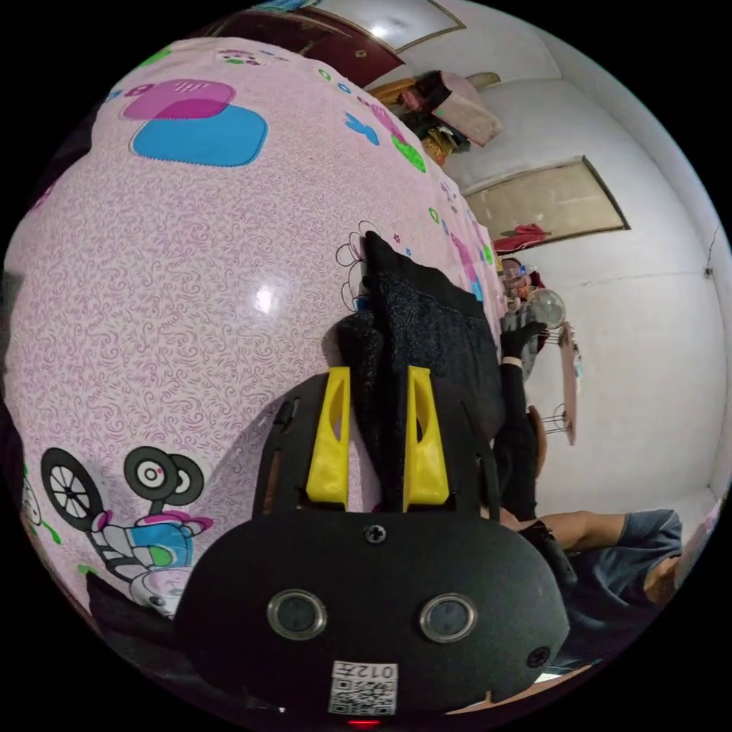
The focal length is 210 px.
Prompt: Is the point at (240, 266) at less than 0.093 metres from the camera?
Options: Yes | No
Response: No

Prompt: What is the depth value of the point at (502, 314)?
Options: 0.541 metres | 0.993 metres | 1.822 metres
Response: 0.993 metres

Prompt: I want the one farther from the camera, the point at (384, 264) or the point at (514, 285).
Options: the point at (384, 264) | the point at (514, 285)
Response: the point at (514, 285)

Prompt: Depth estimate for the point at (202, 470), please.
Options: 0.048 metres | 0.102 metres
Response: 0.102 metres

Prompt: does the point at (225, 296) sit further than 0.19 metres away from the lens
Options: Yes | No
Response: No

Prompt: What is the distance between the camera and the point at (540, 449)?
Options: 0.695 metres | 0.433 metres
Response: 0.695 metres

